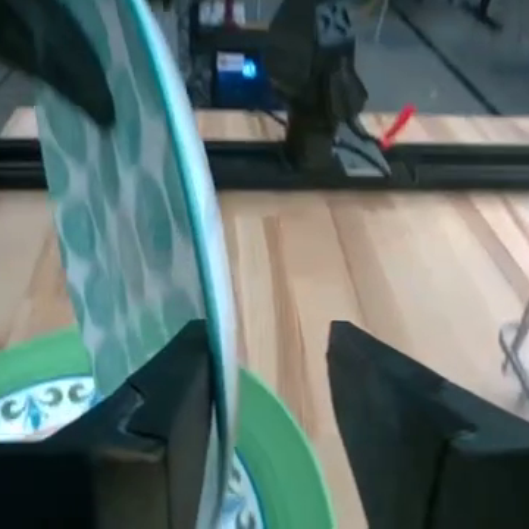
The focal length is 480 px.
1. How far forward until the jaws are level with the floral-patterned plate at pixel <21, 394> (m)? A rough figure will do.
About 0.15 meters
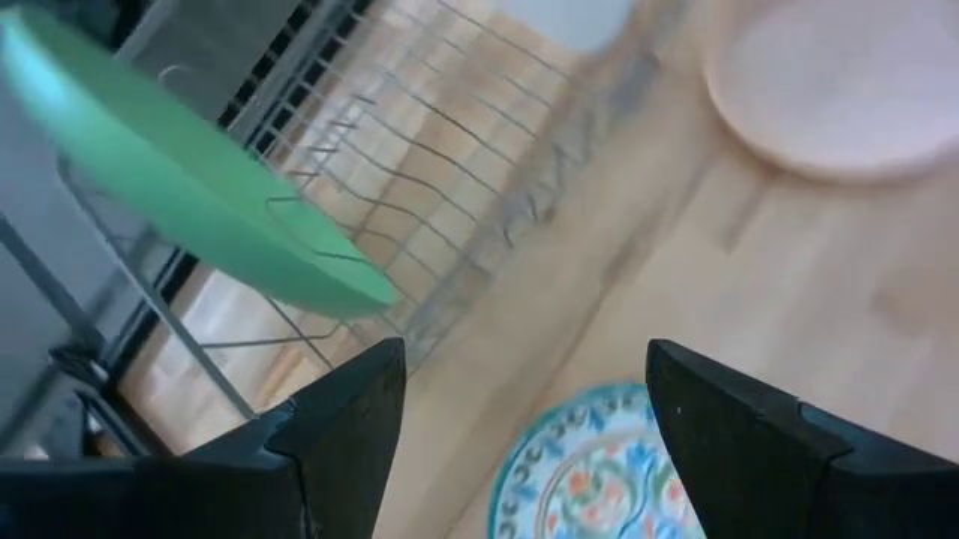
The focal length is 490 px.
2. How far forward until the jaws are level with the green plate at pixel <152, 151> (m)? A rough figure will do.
About 0.10 meters
